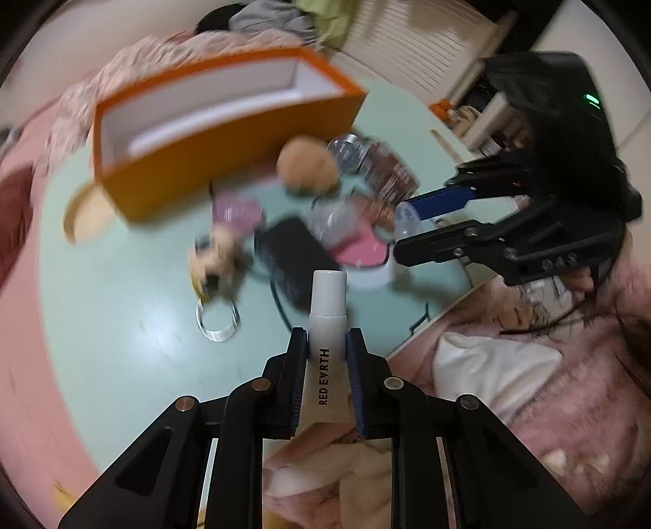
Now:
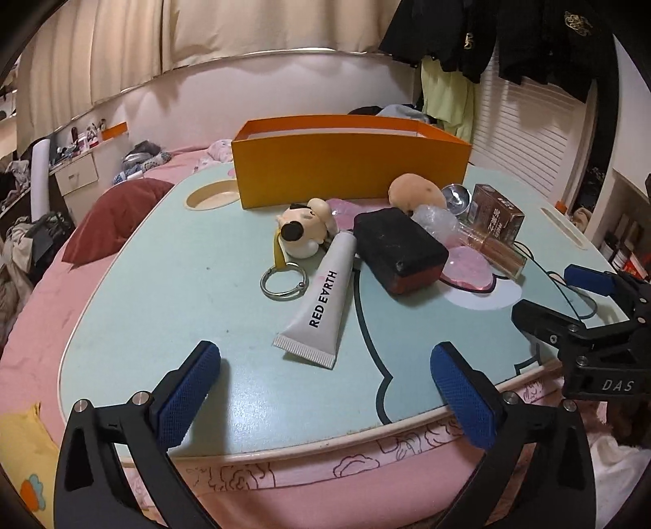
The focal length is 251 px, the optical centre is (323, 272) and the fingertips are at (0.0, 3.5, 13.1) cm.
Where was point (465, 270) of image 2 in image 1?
[365, 250]
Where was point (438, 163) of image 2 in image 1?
[328, 121]
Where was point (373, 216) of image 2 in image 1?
[274, 236]
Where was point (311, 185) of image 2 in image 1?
[193, 179]
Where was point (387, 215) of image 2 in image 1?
[288, 236]
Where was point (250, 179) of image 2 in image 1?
[130, 200]
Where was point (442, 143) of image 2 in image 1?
[330, 99]
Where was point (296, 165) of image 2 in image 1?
[171, 167]
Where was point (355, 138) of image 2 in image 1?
[235, 125]
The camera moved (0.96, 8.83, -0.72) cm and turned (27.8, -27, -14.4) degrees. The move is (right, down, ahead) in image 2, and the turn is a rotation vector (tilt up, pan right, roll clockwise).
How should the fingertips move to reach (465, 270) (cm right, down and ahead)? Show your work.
Match in image 1: (365, 250)
Lens distortion: large, but it has little effect on this depth
Corrected for the turn = (365, 250) rotated by (-27.8, 27, 14.4) degrees = (510, 425)
Shift in y = 425 - 270 = 155 px
Pixels from centre = 425 - 272 = 153 px
Depth = (focal length * move down - pixels from centre * move ahead) / shift = (251 * 8.83 - 153 * (-0.72)) / 155 = (2216.33 - (-110.16)) / 155 = 2326.49 / 155 = 15.0 cm
Right of the camera ~ 9.6 cm
Down from the camera ~ -0.2 cm
Offset = (right, down, depth) - fingertips = (9.6, -0.2, 15.0) - (0.0, 3.5, 13.1) = (9.6, -3.7, 1.9) cm
Between the fingers? no
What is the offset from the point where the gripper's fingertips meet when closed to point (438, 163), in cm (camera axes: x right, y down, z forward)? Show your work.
Match in image 1: (328, 121)
Lens distortion: large, but it has little effect on this depth
Corrected for the turn = (328, 121) rotated by (-27.8, 27, 14.4) degrees = (472, 269)
Shift in y = 269 - 163 = 106 px
Pixels from centre = 269 - 272 = -3 px
Depth = (focal length * move down - pixels from centre * move ahead) / shift = (251 * 8.83 - (-3) * (-0.72)) / 106 = (2216.33 - 2.16) / 106 = 2214.17 / 106 = 20.9 cm
Right of the camera ~ 11.2 cm
Down from the camera ~ -10.6 cm
Offset = (right, down, depth) - fingertips = (11.2, -10.6, 20.9) - (0.0, 3.5, 13.1) = (11.2, -14.1, 7.8) cm
Between the fingers? no
